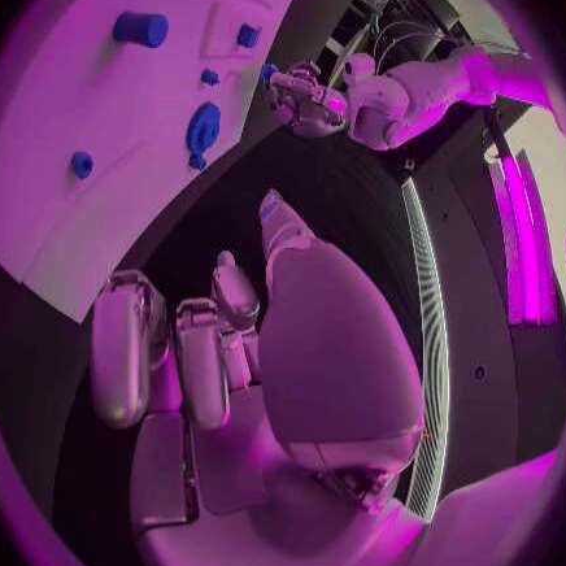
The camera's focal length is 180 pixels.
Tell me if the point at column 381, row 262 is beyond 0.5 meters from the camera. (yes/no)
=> Yes.
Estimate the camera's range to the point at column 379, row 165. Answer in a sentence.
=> I'd estimate 1.73 meters.
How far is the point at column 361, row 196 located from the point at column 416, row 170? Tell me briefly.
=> Just about 1.40 meters.
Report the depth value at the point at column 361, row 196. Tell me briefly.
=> About 1.26 meters.
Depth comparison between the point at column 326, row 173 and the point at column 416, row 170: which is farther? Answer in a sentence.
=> It would be the point at column 416, row 170.
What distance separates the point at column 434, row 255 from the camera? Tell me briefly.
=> 1.22 meters from the camera.
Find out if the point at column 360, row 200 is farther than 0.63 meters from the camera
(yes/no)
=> Yes.
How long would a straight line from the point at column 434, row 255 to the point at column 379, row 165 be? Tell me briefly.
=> Straight line: 1.07 meters.
